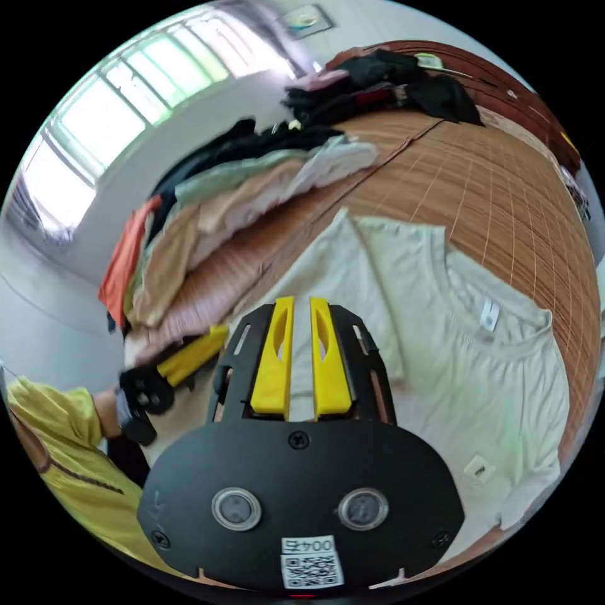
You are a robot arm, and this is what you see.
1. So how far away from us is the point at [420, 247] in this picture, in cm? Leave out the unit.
19.2
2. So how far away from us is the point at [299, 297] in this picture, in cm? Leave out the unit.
22.7
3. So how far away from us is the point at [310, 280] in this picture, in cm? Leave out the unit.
22.7
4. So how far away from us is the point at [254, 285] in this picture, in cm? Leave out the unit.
27.5
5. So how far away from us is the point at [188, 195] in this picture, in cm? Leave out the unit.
25.6
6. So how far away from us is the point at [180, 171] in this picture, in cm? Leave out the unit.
38.2
